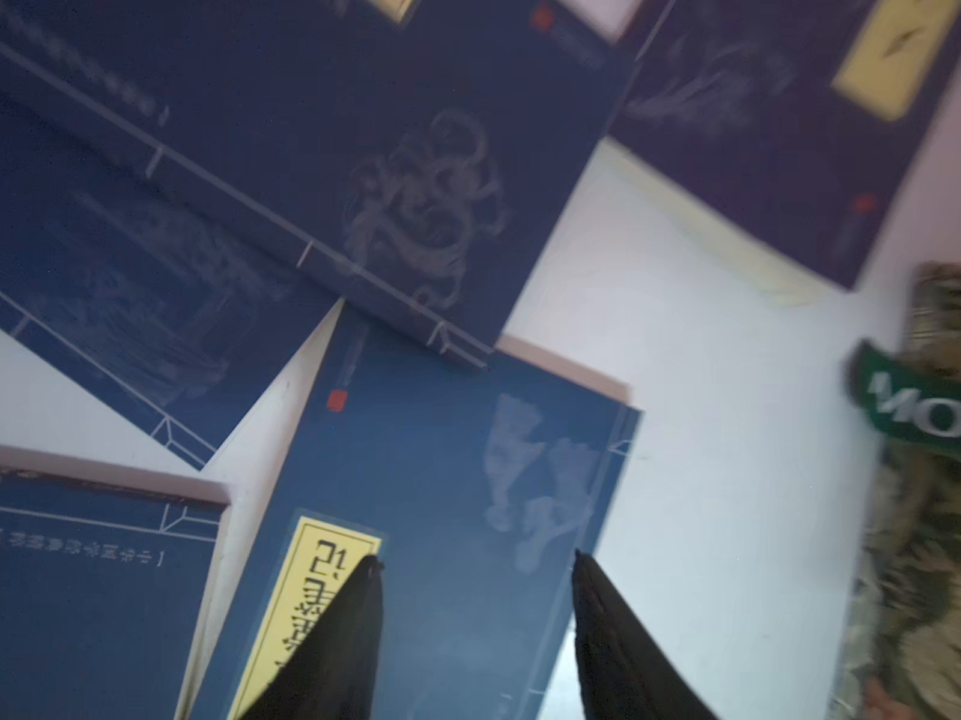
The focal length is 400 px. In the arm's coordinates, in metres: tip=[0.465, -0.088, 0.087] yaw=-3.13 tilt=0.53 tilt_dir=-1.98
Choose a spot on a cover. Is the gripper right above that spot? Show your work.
Cover: at (449, 468)
Going straight down, the gripper lands at: (435, 493)
Gap right in the image: about 0.005 m
Gap up in the image: about 0.008 m
Image right, in the arm's axes = (cos(yaw), sin(yaw)) = (cos(-3.13), sin(-3.13)) = (-1.000, -0.012)
Image up, in the arm's axes = (-sin(yaw), cos(yaw)) = (0.012, -1.000)
Move = gap right * image right + gap up * image up = 0.005 * (-1.000, -0.012) + 0.008 * (0.012, -1.000) = (-0.005, -0.008) m
Target = tip + move = (0.465, -0.088) + (-0.005, -0.008) = (0.460, -0.096) m
Length of the move = sqrt((-0.005)^2 + (-0.008)^2) = 0.009 m
Lined up (within 0.02 m)? 0.009 < 0.02, so yes
